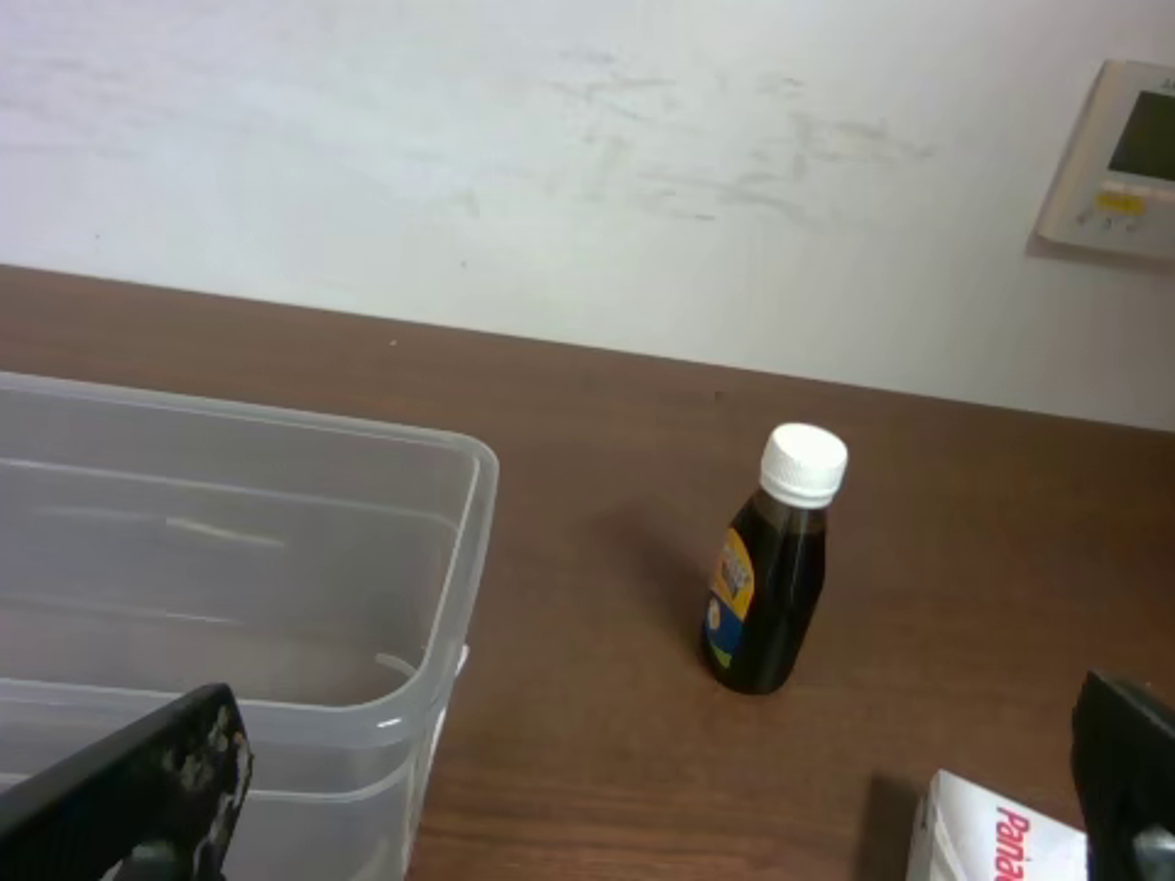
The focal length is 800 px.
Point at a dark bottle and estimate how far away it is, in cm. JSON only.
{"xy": [777, 559], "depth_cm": 30.7}
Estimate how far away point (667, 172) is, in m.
0.58
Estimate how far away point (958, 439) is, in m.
0.61
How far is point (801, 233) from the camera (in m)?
0.60
